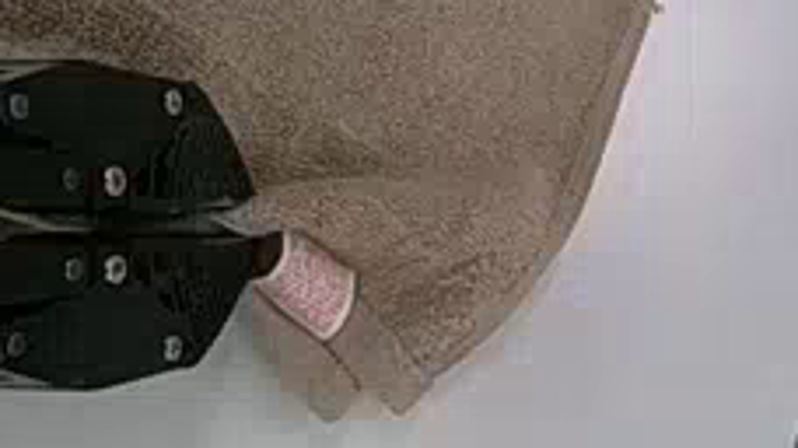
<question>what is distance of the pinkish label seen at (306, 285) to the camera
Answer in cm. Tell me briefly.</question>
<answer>The pinkish label seen at (306, 285) lies at roughly 19.2 centimetres from the camera.</answer>
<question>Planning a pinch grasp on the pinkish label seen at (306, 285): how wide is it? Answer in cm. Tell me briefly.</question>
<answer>The physical width of the pinkish label seen at (306, 285) comes out to 2.3 centimetres.</answer>
